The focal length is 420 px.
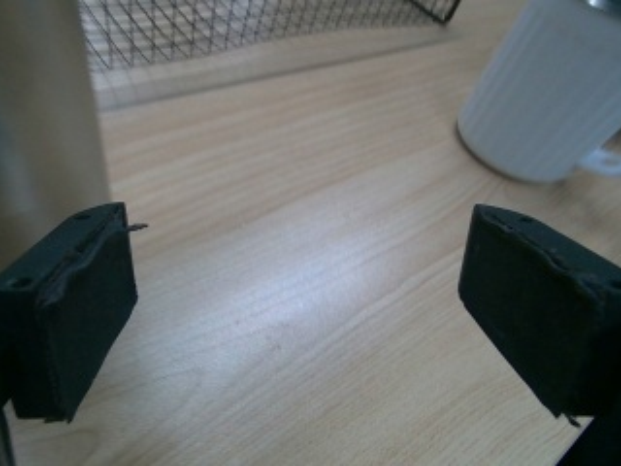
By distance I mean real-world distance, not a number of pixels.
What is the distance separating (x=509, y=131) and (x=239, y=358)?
0.688 ft

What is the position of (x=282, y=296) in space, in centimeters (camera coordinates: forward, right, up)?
(18.6, -1.3, -2.8)

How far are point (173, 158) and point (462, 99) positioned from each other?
0.228m

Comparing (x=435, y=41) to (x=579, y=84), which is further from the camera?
(x=435, y=41)

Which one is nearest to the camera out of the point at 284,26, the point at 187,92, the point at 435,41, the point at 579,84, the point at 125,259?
the point at 125,259

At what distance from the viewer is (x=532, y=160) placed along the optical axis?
0.884ft

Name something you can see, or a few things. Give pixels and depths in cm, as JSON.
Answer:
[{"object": "basket", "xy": [249, 30], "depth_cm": 32.1}, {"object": "mug", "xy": [573, 94], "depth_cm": 23.3}]

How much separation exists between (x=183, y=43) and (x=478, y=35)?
28.5cm

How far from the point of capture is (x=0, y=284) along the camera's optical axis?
6.2cm

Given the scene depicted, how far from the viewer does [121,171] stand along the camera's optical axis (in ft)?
0.673

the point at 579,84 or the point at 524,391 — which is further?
the point at 579,84

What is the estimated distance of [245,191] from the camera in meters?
0.219

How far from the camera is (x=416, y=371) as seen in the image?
18.0 cm

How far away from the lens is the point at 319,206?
22.5cm

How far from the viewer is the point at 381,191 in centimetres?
24.5

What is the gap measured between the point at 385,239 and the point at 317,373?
0.083 m

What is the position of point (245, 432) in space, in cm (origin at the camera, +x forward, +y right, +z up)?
(14.8, -2.3, -7.1)

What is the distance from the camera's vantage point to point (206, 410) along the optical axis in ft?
0.487
